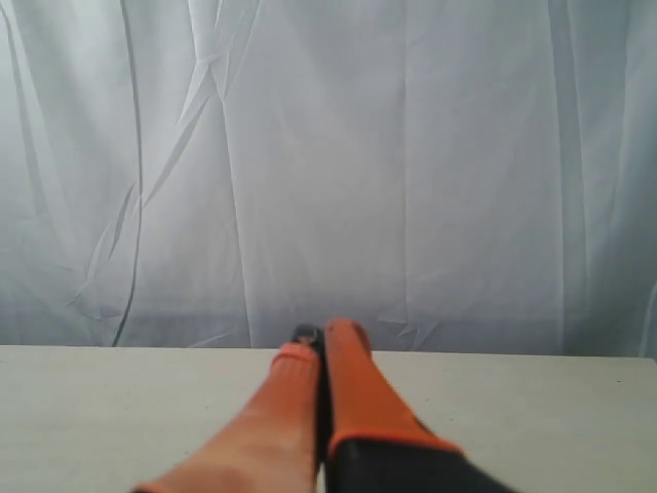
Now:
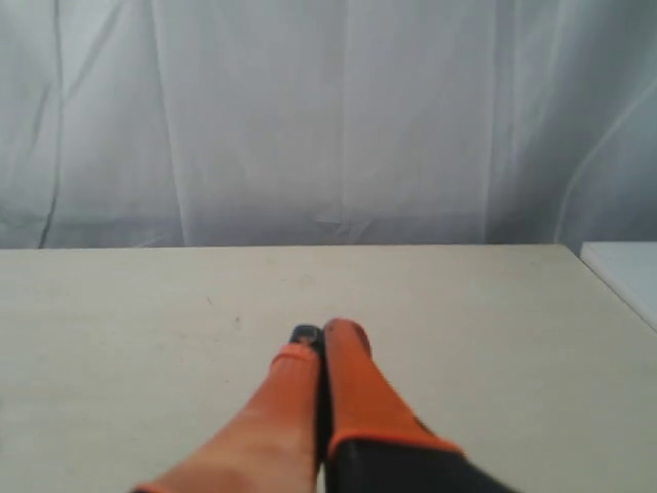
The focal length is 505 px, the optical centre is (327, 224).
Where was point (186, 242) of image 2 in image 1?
[251, 339]
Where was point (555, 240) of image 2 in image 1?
[641, 354]
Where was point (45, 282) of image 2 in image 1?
[118, 383]
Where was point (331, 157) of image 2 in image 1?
[395, 259]
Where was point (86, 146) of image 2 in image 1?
[164, 246]
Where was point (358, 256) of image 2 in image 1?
[424, 365]
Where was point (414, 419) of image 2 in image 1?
on the gripper
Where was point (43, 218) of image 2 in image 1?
[121, 312]
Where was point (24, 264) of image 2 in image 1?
[99, 361]
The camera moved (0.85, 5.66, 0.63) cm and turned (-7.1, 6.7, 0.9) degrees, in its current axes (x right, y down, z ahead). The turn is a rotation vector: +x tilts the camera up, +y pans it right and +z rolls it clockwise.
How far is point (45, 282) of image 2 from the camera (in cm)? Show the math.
Match in image 1: (118, 383)
Lens distortion: small
Without the rotation = (118, 383) rotated by (7.1, -6.7, -0.9) degrees = (55, 327)
Disparity in y = 327 - 282 = 45 px
Pixels from centre = 327 - 224 = 103 px
Depth = (focal length * move down - pixels from centre * move ahead) / disparity = (505 * 5.66 - 103 * 0.63) / 45 = (2858.3 - 64.89) / 45 = 2793.41 / 45 = 62.1 cm
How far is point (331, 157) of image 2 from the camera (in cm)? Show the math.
Match in image 1: (395, 259)
Lens distortion: small
Without the rotation = (395, 259) rotated by (7.1, -6.7, -0.9) degrees = (335, 196)
Disparity in y = 196 - 157 = 39 px
Pixels from centre = 196 - 224 = -28 px
Depth = (focal length * move down - pixels from centre * move ahead) / disparity = (505 * 5.66 - (-28) * 0.63) / 39 = (2858.3 - (-17.64)) / 39 = 2875.94 / 39 = 73.7 cm
